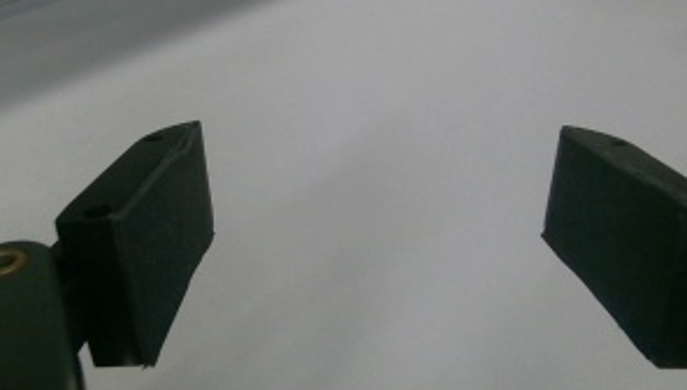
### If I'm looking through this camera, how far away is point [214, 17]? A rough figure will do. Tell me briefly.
Roughly 0.21 m from the viewpoint.

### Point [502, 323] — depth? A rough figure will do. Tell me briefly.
Somewhere near 0.17 m.

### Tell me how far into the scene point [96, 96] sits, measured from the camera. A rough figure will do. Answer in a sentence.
It's about 0.18 m away.

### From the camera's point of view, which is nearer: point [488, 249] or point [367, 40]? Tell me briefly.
Point [488, 249], it seems.

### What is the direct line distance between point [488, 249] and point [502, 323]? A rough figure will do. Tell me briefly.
Estimated: 0.03 m.

